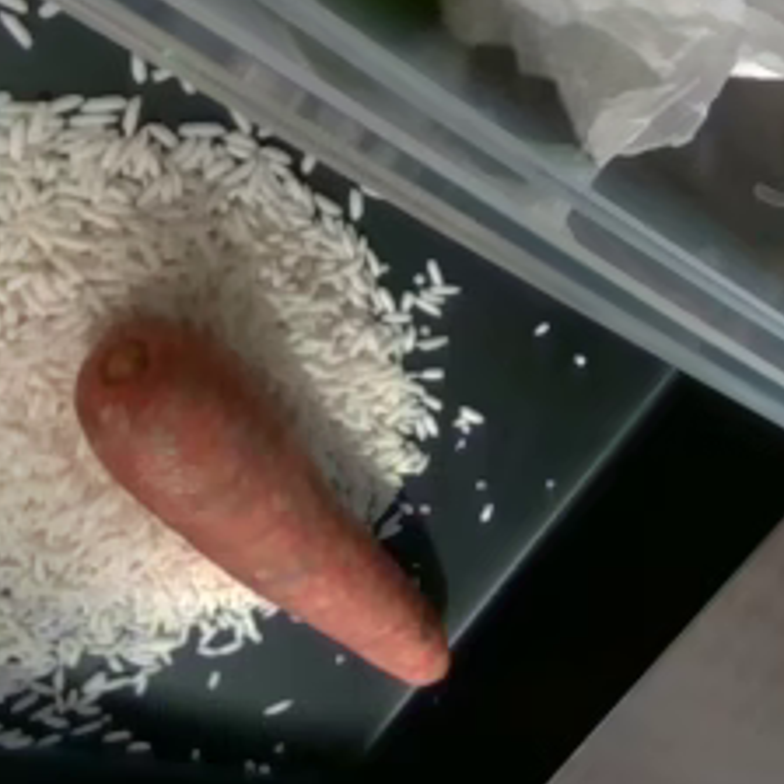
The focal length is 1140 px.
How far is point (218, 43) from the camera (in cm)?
17.4
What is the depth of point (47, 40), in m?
0.170
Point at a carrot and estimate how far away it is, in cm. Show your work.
Position in the image: (201, 453)
Edge pixels: (217, 561), (313, 464)
Size in the image = sqrt((313 - 217)^2 + (561 - 464)^2) = 136 px
Physical size: about 2.3 cm
Depth = focal length * physical size / size in the image = 1140 * 2.3 / 136 = 19.3 cm
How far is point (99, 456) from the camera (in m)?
0.184
